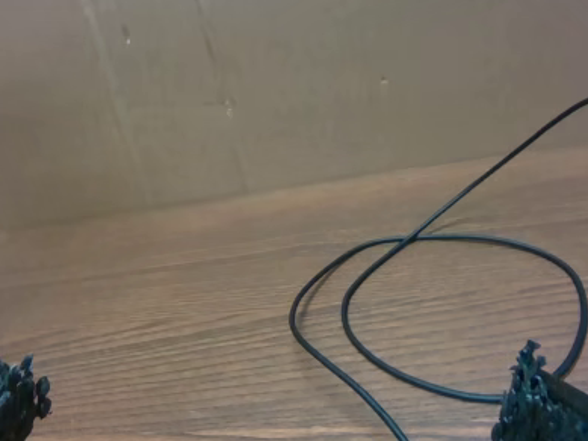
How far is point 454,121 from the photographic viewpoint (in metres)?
0.589

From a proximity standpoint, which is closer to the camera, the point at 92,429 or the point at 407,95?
the point at 92,429

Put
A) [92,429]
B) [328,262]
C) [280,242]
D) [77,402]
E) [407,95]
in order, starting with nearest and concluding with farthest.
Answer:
[92,429]
[77,402]
[328,262]
[280,242]
[407,95]

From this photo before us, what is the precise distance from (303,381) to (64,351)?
0.229m

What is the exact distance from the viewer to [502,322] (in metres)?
0.357

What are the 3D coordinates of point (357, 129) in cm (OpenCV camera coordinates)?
(7.7, -11.3, 60.6)

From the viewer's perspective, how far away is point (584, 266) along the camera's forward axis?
0.391m

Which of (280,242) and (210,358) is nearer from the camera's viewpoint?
(210,358)

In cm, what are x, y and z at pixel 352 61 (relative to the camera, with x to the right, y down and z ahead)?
(6.8, -18.6, 57.1)

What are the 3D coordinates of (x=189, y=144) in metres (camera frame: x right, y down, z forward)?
(-0.138, -0.101, 0.640)

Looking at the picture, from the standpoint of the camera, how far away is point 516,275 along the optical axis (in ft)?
1.300

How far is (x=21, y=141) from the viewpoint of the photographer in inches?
26.12

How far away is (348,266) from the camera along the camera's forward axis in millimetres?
456

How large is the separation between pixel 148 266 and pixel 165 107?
0.213m

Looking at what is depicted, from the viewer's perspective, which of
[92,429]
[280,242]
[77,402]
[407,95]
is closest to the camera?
[92,429]

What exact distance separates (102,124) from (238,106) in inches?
7.46

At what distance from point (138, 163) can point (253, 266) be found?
27.1cm

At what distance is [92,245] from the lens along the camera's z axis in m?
0.619

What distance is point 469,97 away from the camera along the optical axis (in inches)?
22.63

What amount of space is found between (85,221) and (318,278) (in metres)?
0.421

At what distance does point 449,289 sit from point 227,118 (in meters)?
0.355

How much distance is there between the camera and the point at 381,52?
0.563 metres

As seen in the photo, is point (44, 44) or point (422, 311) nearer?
point (422, 311)
